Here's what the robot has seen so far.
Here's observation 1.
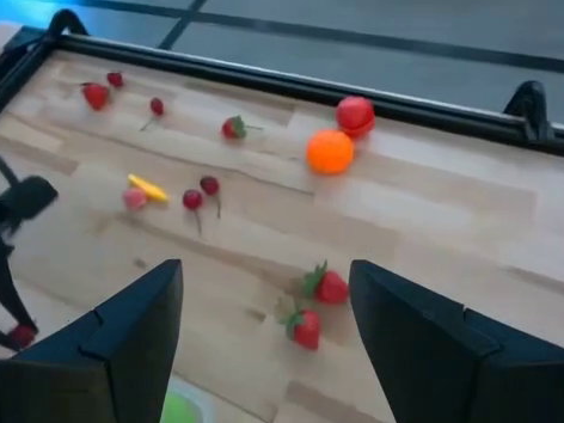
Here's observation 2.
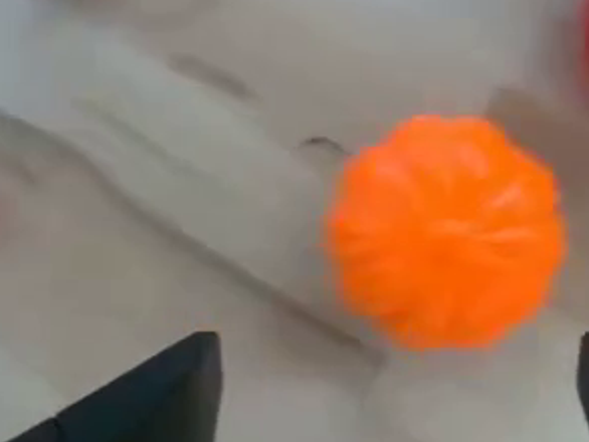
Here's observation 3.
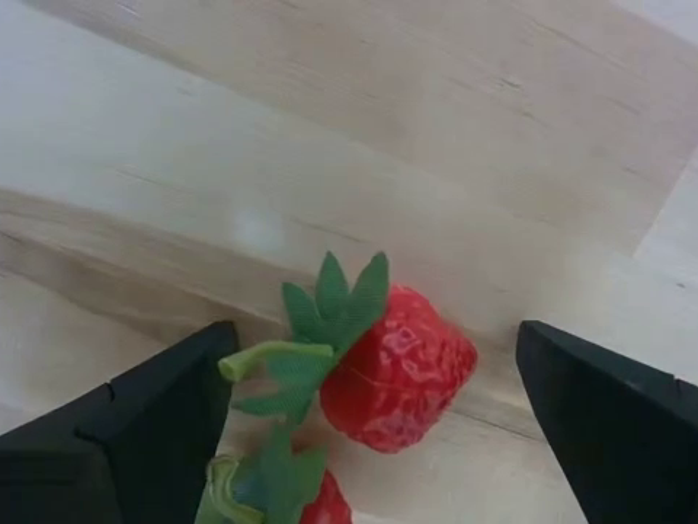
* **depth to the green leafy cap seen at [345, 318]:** 10cm.
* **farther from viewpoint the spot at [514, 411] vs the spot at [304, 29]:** The spot at [514, 411].
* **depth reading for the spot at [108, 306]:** 11cm.
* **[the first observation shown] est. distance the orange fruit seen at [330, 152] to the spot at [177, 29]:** 187cm.
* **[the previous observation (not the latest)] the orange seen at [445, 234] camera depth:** 13cm.
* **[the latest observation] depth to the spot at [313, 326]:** 10cm.
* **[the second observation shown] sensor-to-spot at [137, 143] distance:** 18cm.
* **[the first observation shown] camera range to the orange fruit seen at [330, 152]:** 43cm.
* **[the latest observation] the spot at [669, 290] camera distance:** 11cm.
